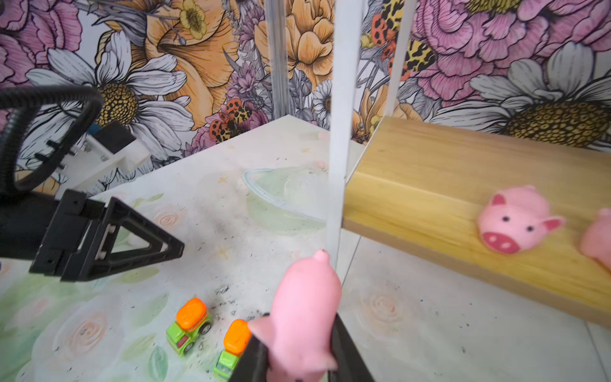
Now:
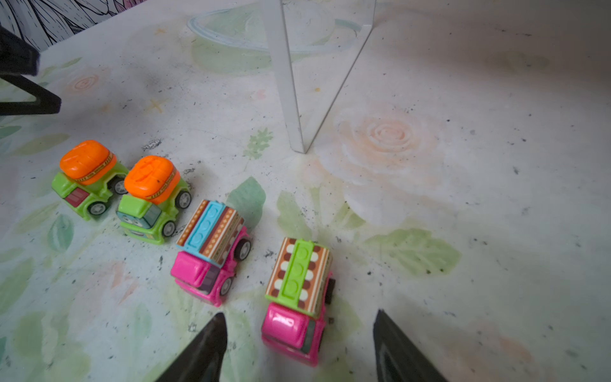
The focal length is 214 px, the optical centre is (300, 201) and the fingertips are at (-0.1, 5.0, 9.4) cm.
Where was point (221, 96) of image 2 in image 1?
[270, 251]
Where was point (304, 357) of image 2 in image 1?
out of view
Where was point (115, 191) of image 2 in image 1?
[201, 333]
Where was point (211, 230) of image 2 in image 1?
out of view
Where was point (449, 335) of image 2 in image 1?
out of view
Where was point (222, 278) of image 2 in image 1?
out of view
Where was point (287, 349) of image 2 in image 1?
out of view
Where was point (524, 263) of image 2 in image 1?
out of view
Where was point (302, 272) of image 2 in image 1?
out of view
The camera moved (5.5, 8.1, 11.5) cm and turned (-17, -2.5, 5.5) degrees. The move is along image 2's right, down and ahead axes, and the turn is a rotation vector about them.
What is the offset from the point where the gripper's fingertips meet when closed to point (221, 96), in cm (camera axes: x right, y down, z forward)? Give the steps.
Match in image 1: (270, 251)
Lens distortion: small, but non-square pixels can throw off triangulation
Depth by eye ≈ 23.0 cm
Right of the camera ≈ -8.5 cm
Down from the camera ≈ -10.6 cm
From the fingertips = (right, down, depth) - fingertips = (-8.5, -10.6, 23.0) - (-0.1, 5.0, 9.4) = (-8.4, -15.6, 13.6) cm
Is that point where the fingertips would close? no
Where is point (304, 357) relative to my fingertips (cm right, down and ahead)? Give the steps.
Match in image 1: out of view, so can't triangulate
Depth by eye ≈ 9.9 cm
Right of the camera ≈ 0.2 cm
Down from the camera ≈ 6.7 cm
From the fingertips = (right, down, depth) - fingertips = (0.2, 6.7, 9.9) - (-0.1, 5.0, 9.4) = (0.3, 1.7, 0.5) cm
Is that point where the fingertips would close? maybe
